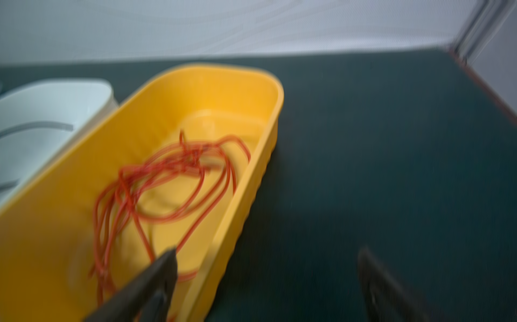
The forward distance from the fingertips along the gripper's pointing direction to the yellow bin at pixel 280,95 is 0.116m.
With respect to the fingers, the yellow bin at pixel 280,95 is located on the right.
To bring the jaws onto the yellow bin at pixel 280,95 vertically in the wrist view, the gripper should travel 0.058m up.
